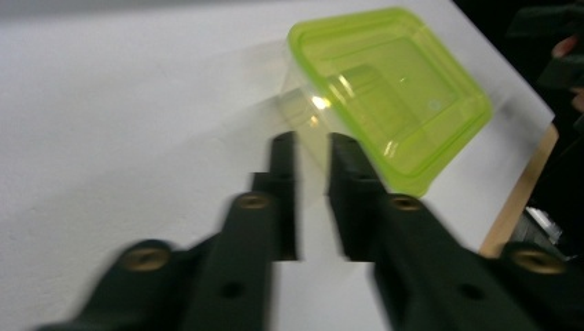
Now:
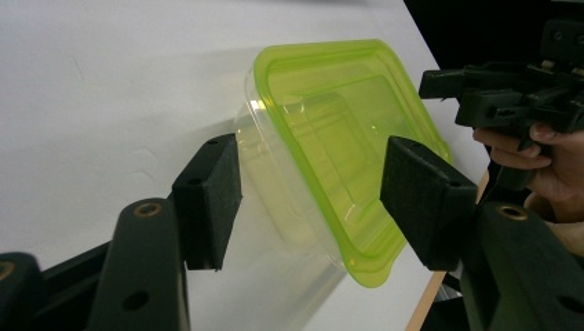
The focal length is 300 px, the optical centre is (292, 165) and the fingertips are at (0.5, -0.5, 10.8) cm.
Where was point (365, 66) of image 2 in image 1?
[386, 33]
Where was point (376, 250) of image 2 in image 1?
[416, 171]
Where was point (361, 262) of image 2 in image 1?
[403, 181]
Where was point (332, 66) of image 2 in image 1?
[355, 36]
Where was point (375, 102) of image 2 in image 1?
[400, 62]
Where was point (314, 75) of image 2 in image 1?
[340, 44]
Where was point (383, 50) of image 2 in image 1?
[404, 15]
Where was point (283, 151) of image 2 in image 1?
[326, 108]
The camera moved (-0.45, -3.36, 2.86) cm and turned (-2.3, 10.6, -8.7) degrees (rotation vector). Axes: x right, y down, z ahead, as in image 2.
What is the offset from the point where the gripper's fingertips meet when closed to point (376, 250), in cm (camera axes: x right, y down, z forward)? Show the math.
In image 1: (416, 171)
Lens distortion: small
Without the rotation = (416, 171) rotated by (2.3, -10.6, 8.7) degrees = (354, 173)
Disparity in y = 173 − 250 = -77 px
Pixels from centre = 173 − 165 = 8 px
Depth = (focal length × move down − pixels from centre × move ahead) ÷ disparity = (300 × (-3.36) − 8 × 2.86) ÷ (-77) = (-1008 − 22.88) ÷ (-77) = -1030.88 ÷ (-77) = 13.4 cm
Right of the camera = (x − centre x) × depth ÷ focal length = (376 − 292) × 13.4 ÷ 300 = 3.8 cm
Down from the camera = (y − centre y) × depth ÷ focal length = (250 − 165) × 13.4 ÷ 300 = 3.8 cm
Offset = (right, down, depth) − fingertips = (3.8, 3.8, 13.4) − (0.5, -0.5, 10.8) = (3.3, 4.3, 2.6) cm
Is that point where the fingertips would close? no
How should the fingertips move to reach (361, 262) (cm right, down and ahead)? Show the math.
In image 1: (403, 181)
Lens distortion: small
Without the rotation = (403, 181) rotated by (2.3, -10.6, 8.7) degrees = (341, 180)
Disparity in y = 180 − 262 = -82 px
Pixels from centre = 180 − 165 = 15 px
Depth = (focal length × move down − pixels from centre × move ahead) ÷ disparity = (300 × (-3.36) − 15 × 2.86) ÷ (-82) = (-1008 − 42.9) ÷ (-82) = -1050.9 ÷ (-82) = 12.8 cm
Right of the camera = (x − centre x) × depth ÷ focal length = (361 − 292) × 12.8 ÷ 300 = 2.9 cm
Down from the camera = (y − centre y) × depth ÷ focal length = (262 − 165) × 12.8 ÷ 300 = 4.1 cm
Offset = (right, down, depth) − fingertips = (2.9, 4.1, 12.8) − (0.5, -0.5, 10.8) = (2.4, 4.6, 2.0) cm
Is that point where the fingertips would close? no
